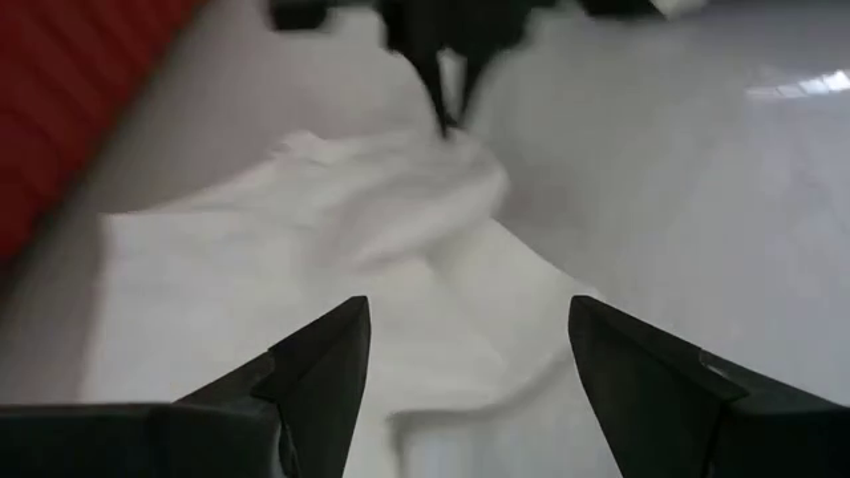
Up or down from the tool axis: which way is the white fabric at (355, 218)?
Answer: down
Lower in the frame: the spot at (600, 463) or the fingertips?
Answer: the spot at (600, 463)
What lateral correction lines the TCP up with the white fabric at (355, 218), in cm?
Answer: left: 5.7
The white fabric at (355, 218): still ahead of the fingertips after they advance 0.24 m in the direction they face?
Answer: no
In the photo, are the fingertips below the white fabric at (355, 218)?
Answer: yes
